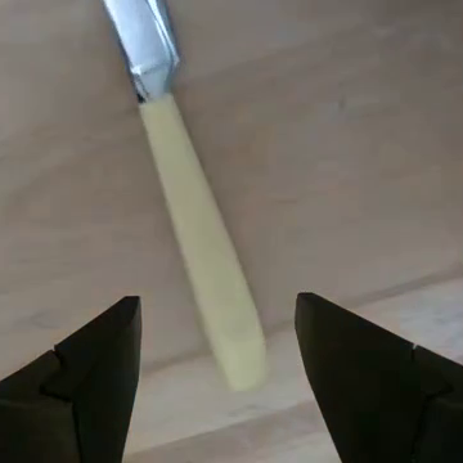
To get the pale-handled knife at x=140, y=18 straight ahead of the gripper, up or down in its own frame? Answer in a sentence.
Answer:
Shift up.
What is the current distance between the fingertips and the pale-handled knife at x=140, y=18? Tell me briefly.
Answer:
Roughly 0.079 metres.
